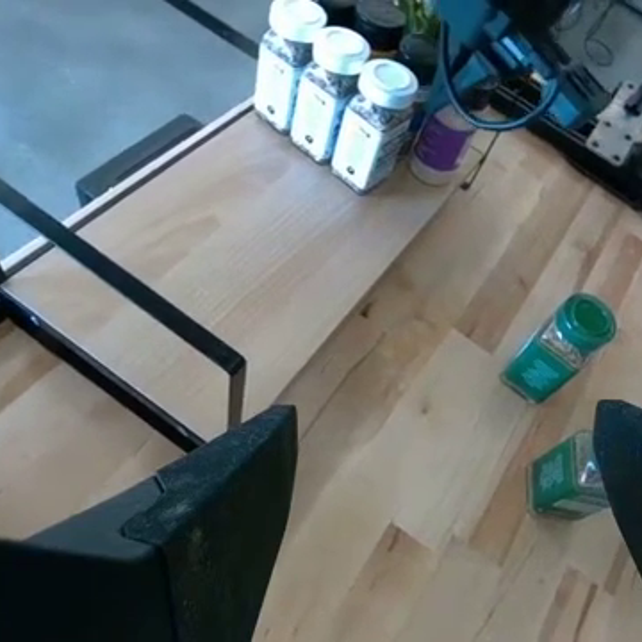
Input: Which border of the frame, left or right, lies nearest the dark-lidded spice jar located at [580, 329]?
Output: right
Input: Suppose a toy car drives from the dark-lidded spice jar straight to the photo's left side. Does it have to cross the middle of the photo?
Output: yes
